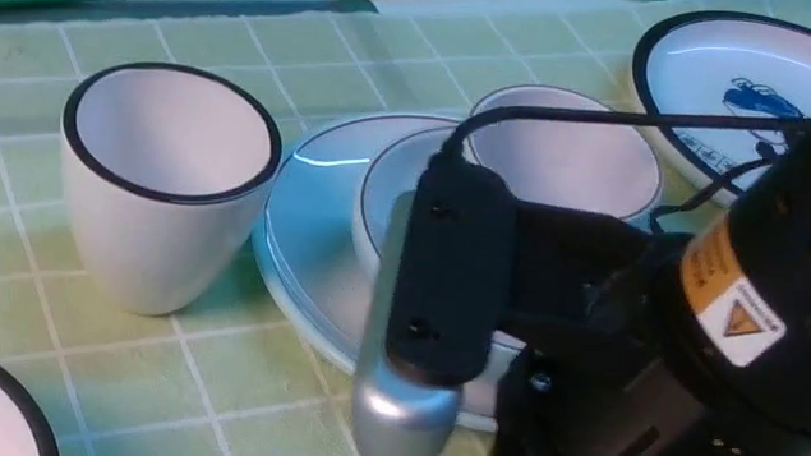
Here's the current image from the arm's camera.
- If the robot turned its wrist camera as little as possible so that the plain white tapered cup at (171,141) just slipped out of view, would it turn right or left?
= right
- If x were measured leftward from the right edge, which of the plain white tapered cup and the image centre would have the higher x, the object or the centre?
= the object
